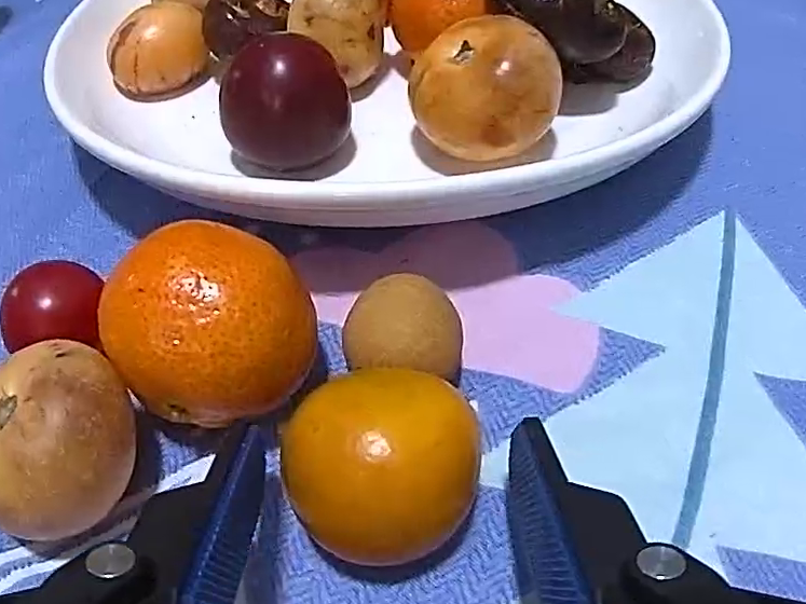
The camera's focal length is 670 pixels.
In a top-to-bottom list of what's in the photo, would the bigger orange at column 208, row 323 be placed after the small orange at column 382, row 449? -> no
Asked to hand over the right-hand one of the two as seen in the picture, which would you give, the small orange at column 382, row 449 or the bigger orange at column 208, row 323? -> the small orange
If the picture were flipped upside down, would the bigger orange at column 208, row 323 be below the small orange at column 382, row 449? -> yes
Bucketing x into two bins where bin 0 is the left half, which does the bigger orange at column 208, row 323 fall in, column 0 or column 1? -> column 0
